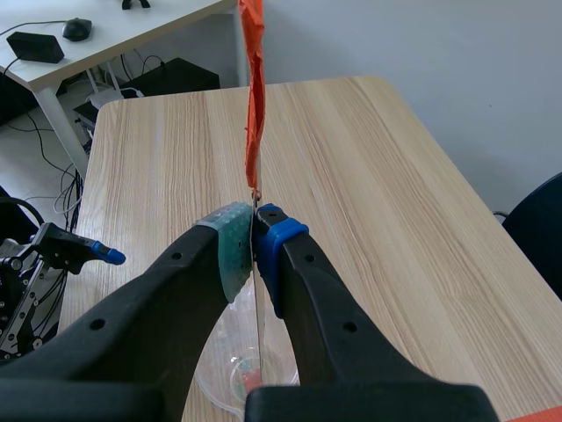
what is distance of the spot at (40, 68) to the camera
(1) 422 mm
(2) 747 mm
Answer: (2)
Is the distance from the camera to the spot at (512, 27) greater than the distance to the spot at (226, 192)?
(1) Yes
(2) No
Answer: (1)
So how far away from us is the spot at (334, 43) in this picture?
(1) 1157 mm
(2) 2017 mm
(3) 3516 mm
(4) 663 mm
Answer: (1)
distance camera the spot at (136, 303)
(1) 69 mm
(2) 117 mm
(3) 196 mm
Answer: (1)
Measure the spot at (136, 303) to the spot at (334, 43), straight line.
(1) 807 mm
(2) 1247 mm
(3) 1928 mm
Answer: (2)
